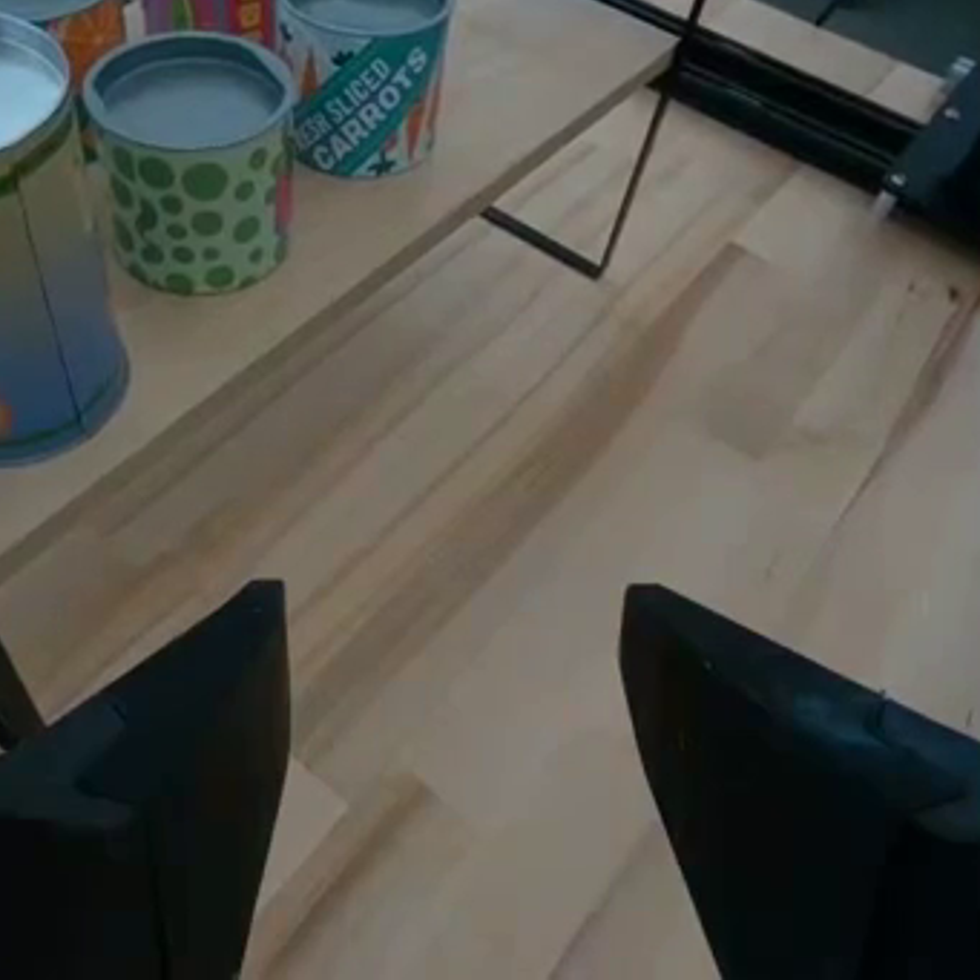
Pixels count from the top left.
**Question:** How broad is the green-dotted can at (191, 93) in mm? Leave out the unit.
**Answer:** 53

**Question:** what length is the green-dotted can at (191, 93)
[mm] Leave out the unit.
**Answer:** 81

